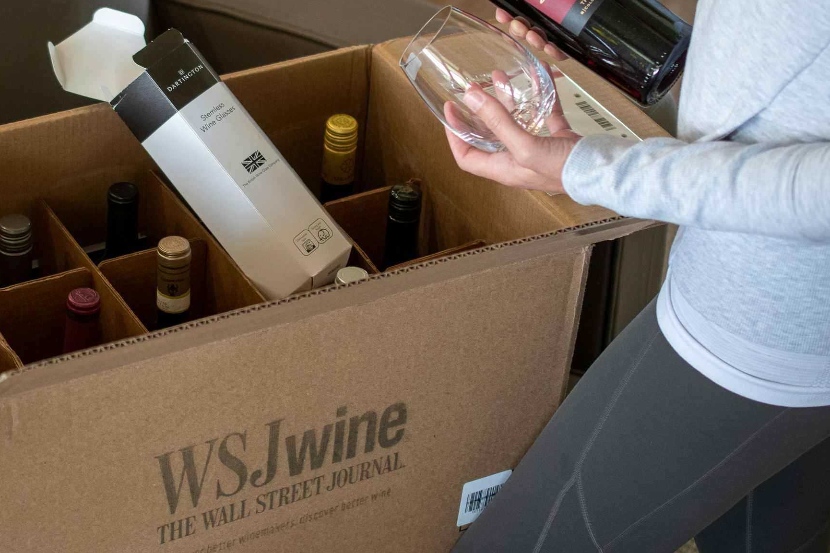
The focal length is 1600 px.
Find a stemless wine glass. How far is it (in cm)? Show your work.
Location: (478, 67)
Endpoints: (412, 37), (548, 116)
Size in the image = √((548 − 412)² + (116 − 37)²) = 157 px
Real size ≈ 12.9 cm
Depth = focal length × real size ÷ size in the image = 1600 × 12.9 ÷ 157 = 131.5 cm
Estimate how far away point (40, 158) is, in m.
1.349
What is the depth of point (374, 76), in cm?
150.1
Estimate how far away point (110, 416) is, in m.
1.119
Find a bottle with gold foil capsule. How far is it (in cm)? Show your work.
Location: (339, 158)
Endpoints: (335, 198), (342, 112)
Size in the image = √((342 − 335)² + (198 − 112)²) = 86 px
Real size ≈ 7.6 cm
Depth = focal length × real size ÷ size in the image = 1600 × 7.6 ÷ 86 = 141.4 cm
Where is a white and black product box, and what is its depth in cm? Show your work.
Location: (206, 148)
Endpoints: (88, 24), (330, 280)
Size in the image = √((330 − 88)² + (280 − 24)²) = 352 px
Real size ≈ 28.5 cm
Depth = focal length × real size ÷ size in the image = 1600 × 28.5 ÷ 352 = 129.5 cm
